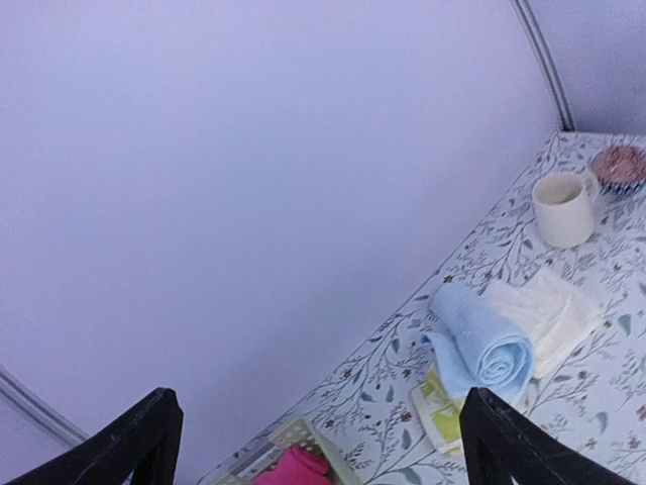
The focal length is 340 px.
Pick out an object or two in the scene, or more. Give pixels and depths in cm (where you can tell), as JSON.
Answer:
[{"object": "cream mug", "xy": [560, 207], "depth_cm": 41.4}, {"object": "pale yellow-green towel", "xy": [439, 412], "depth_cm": 37.7}, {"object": "folded cream-white towel", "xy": [550, 313], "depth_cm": 37.9}, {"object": "small reddish bowl", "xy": [618, 167]}, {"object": "rolled light blue towel", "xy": [479, 344], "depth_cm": 32.5}, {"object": "hot pink towel", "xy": [293, 469], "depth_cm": 36.7}]

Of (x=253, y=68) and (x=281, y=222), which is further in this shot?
(x=281, y=222)

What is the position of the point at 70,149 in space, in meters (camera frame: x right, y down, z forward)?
(-0.314, -0.111, 0.345)

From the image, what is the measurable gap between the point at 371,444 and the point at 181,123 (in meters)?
0.494

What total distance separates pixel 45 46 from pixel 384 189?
21.11 inches

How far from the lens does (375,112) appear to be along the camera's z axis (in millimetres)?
496

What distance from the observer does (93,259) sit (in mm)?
385

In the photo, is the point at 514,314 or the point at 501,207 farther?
the point at 501,207

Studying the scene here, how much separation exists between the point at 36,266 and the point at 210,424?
36.9cm

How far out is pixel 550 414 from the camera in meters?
0.296

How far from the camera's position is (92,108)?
13.59 inches

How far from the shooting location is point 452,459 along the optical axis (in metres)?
0.331

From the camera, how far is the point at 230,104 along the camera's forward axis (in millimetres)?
415

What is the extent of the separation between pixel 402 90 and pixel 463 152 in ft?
0.559

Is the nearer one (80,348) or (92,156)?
(92,156)

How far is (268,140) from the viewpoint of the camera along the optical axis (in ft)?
1.461

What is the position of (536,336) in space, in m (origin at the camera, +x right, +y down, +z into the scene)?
(0.263, 0.120, 0.349)

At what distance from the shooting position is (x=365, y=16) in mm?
453
